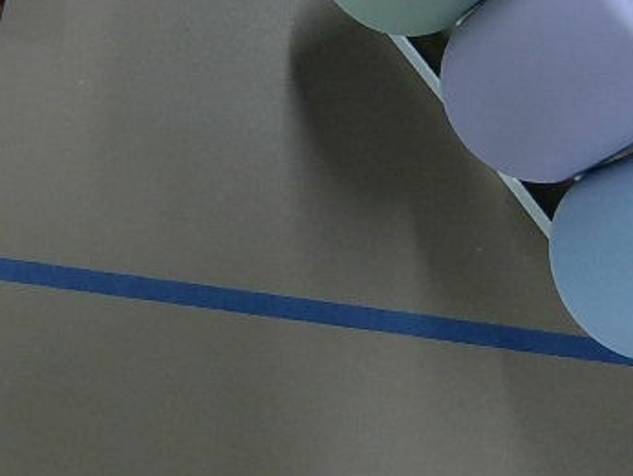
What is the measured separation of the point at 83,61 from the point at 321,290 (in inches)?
6.07

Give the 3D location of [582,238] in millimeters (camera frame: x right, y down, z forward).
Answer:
(94, 0, 305)

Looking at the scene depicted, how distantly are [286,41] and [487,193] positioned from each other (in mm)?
117

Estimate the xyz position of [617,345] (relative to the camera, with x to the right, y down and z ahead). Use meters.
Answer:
(0.109, 0.039, 0.316)

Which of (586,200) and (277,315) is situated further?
(277,315)

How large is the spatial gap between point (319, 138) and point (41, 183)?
0.13 meters

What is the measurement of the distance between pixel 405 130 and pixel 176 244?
11.7 cm

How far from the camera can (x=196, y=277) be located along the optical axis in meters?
0.38

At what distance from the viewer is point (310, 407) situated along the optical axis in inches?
14.90

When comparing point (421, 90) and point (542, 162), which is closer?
point (542, 162)

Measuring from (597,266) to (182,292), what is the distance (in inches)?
7.03

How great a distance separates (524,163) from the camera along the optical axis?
31.2 cm

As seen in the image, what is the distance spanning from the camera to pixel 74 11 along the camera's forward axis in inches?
15.34

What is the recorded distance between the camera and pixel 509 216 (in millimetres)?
389

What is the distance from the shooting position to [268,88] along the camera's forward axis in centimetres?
39.0

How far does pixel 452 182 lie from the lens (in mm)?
389

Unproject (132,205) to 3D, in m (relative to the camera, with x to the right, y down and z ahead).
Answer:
(-0.084, -0.015, 0.383)

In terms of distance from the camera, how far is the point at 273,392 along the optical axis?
37.8cm

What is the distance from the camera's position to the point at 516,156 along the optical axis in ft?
1.02

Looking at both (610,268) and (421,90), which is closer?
(610,268)

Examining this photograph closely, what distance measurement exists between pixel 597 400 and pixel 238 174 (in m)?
0.19
